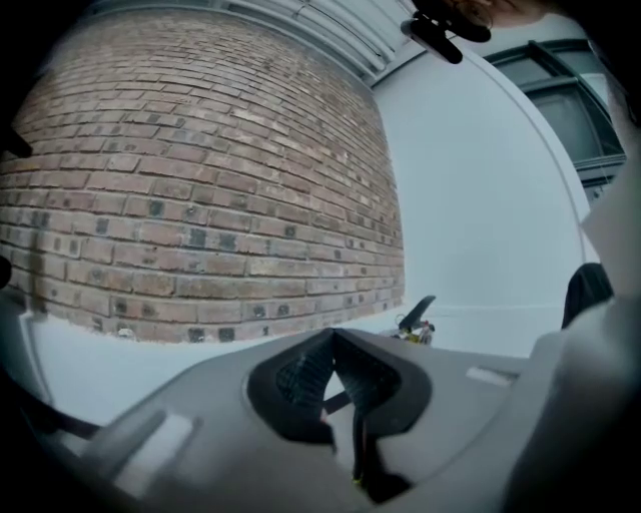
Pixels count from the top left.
Estimate depth: the spot at pixel (203, 228).
(1) 3 cm
(2) 7 cm
(3) 14 cm
(4) 31 cm

(4)

In this picture, how far from the camera is the spot at pixel (288, 154)?
(1) 47 cm
(2) 98 cm
(3) 202 cm

(1)

Need to know how much deeper the spot at pixel (313, 160) is than the spot at pixel (218, 164).
(1) 21 cm
(2) 43 cm

(1)

Between the spot at pixel (277, 243) and the spot at pixel (218, 164), how far is it?
(1) 29 cm
(2) 15 cm

(1)

